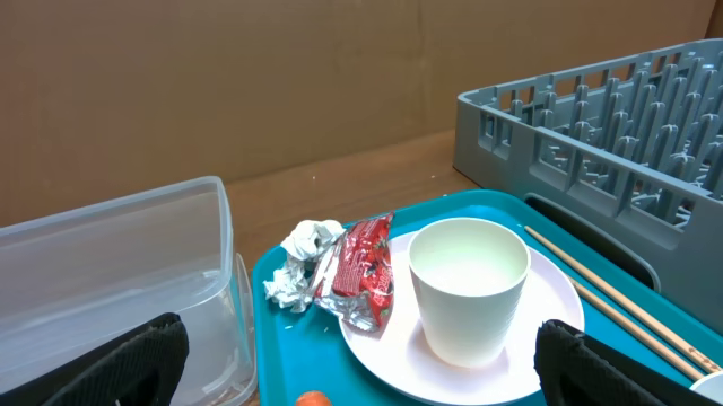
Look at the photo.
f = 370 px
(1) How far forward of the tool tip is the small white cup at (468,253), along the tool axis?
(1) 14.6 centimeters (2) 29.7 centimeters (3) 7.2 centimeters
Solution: 1
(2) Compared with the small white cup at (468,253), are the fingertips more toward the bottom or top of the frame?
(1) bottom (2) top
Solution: 1
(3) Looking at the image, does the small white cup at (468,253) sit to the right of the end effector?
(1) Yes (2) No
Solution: 1
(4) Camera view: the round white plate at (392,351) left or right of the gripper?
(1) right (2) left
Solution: 1
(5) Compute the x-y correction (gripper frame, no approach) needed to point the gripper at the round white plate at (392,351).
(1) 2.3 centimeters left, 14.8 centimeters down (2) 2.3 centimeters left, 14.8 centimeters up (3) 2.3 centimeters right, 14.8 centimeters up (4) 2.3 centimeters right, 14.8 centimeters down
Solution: 4
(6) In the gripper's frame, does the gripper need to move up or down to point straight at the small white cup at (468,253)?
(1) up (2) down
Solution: 2
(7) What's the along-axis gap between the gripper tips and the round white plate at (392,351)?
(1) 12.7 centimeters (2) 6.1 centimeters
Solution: 1
